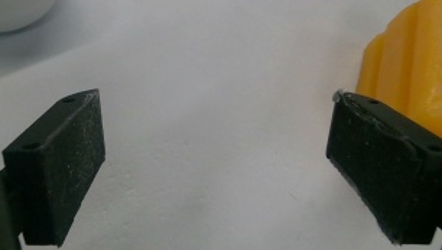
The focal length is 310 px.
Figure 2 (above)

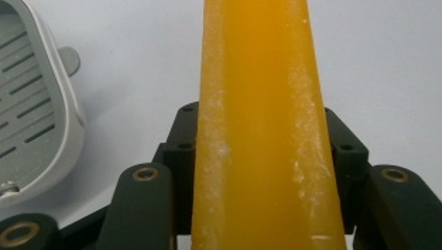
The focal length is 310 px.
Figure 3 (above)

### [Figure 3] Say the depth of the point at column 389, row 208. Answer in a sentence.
The distance from the camera to the point at column 389, row 208 comes out to 0.063 metres.

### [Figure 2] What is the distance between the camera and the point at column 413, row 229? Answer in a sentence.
The point at column 413, row 229 has a depth from the camera of 0.079 metres.

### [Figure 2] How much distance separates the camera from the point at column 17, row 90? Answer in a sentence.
The estimated depth of the point at column 17, row 90 from the camera is 0.178 metres.

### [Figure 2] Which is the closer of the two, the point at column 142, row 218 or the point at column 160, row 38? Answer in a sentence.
Between the point at column 160, row 38 and the point at column 142, row 218, the nearer to the camera turns out to be the point at column 142, row 218.

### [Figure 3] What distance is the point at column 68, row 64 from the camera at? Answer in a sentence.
The estimated depth of the point at column 68, row 64 from the camera is 0.181 metres.

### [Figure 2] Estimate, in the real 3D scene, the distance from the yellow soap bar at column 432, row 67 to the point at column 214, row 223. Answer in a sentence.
Measured in 3D, the distance from the yellow soap bar at column 432, row 67 to the point at column 214, row 223 is 0.134 metres.

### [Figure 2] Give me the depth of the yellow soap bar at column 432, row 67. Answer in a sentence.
Relative to the camera, the yellow soap bar at column 432, row 67 sits at a depth of 0.159 metres.

